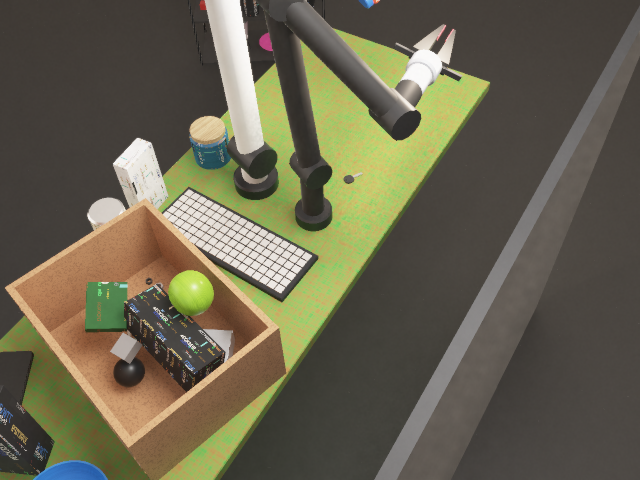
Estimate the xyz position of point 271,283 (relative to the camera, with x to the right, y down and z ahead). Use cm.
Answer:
(-9.8, 8.8, 139.4)

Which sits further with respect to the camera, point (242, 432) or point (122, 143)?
point (122, 143)

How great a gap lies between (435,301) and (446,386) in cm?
161.1

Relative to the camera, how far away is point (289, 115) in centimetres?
124.2

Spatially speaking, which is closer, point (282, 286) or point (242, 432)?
point (242, 432)

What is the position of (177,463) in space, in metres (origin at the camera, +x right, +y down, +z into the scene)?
(-0.246, 0.386, 1.191)

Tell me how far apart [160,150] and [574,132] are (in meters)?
2.125

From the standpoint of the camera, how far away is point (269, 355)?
119.3 centimetres

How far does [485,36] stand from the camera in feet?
10.666

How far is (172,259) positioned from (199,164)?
0.292 meters

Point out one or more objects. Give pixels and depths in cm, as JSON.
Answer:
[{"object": "block", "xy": [126, 348], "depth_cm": 123.0}, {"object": "keyboard", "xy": [240, 244], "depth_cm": 145.6}]

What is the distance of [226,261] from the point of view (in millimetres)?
1430

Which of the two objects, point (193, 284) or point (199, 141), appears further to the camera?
point (199, 141)

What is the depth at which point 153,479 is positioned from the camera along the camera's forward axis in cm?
116.2

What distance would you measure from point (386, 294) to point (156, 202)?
1089 mm

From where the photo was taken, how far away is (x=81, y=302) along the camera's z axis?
4.497ft

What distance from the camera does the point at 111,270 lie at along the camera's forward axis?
1377 millimetres

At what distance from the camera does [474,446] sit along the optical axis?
81.28 inches
